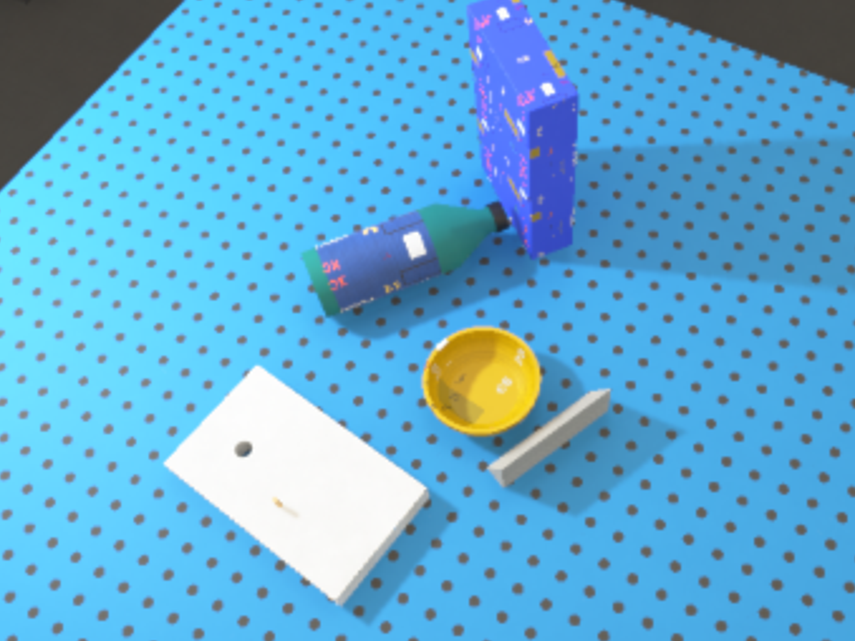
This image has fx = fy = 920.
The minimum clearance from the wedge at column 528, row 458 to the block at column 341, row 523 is 58 mm.
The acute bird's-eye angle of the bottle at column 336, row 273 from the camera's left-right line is 21°.
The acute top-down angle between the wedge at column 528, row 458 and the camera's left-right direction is 35°.
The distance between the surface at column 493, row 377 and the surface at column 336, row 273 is 176 mm.
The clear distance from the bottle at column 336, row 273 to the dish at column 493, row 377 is 71 mm.
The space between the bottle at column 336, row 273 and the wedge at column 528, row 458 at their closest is 178 mm.
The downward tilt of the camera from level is 60°.
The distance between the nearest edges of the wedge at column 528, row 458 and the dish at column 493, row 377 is 18 mm.
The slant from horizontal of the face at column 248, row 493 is 0°.
